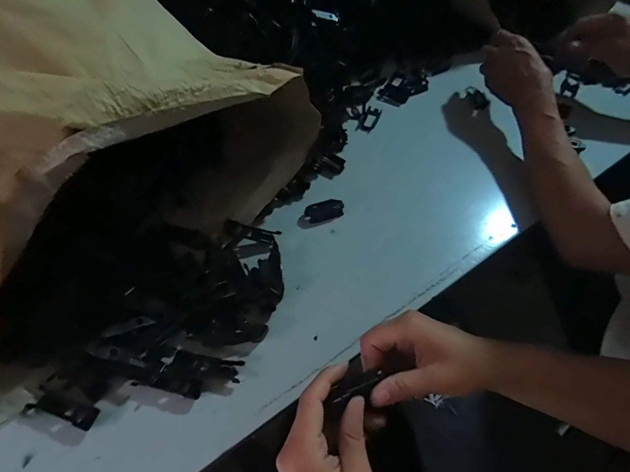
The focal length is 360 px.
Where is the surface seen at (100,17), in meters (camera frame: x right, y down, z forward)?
(-0.183, -0.186, 0.309)

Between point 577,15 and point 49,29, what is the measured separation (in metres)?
0.896

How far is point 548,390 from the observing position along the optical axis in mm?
297

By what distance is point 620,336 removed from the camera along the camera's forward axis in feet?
1.584

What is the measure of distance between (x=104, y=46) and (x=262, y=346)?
0.986 ft

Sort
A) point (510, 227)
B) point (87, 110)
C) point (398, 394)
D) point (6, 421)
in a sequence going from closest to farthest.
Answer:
point (87, 110) → point (398, 394) → point (6, 421) → point (510, 227)

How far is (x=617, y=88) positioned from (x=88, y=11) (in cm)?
78.6

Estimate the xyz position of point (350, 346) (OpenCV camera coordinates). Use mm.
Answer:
(37, 114, 373)

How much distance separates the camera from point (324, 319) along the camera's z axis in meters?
0.389

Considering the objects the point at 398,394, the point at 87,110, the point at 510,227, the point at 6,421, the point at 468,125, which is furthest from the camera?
the point at 468,125

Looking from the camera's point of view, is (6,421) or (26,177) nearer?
(26,177)

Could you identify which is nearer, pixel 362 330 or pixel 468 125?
pixel 362 330

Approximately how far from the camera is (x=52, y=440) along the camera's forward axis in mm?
321

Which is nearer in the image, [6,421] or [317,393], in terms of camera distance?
[317,393]

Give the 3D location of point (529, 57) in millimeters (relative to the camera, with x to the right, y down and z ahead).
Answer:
(296, -247, 502)

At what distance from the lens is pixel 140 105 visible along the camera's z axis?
0.262m

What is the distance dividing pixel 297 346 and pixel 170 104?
251 mm

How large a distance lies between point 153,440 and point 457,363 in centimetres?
27.1

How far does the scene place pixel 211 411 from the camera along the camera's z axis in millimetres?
335

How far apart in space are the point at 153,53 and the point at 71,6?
0.067 metres

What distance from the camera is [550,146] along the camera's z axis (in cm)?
45.0

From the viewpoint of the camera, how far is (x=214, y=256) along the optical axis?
411 millimetres

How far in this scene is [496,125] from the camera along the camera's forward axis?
574 millimetres
